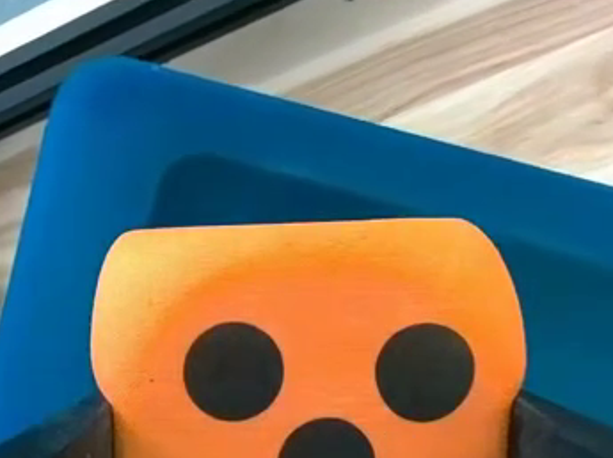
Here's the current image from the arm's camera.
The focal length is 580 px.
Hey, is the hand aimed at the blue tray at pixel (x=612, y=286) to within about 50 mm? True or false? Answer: false
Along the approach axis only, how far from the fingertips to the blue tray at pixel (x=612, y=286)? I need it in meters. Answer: about 0.092 m
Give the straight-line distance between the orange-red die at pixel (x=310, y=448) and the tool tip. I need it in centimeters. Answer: about 1.5 cm
